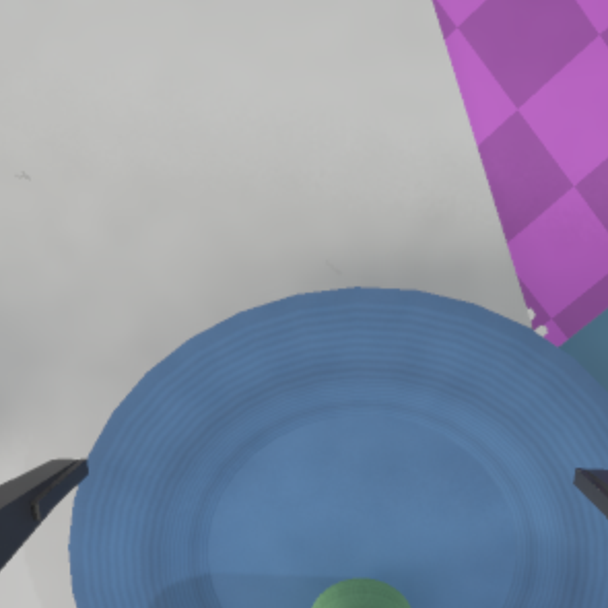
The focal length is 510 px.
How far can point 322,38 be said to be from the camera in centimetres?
12.7

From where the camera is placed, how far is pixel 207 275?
134 millimetres

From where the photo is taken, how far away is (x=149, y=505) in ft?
0.42

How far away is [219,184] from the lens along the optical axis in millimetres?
132

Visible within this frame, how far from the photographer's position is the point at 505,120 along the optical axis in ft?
0.42

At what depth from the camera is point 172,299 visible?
0.443 ft

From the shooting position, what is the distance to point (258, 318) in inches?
4.66

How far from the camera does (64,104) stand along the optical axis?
5.21 inches

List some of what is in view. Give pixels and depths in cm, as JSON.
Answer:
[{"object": "plate", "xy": [365, 487], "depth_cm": 13.2}]
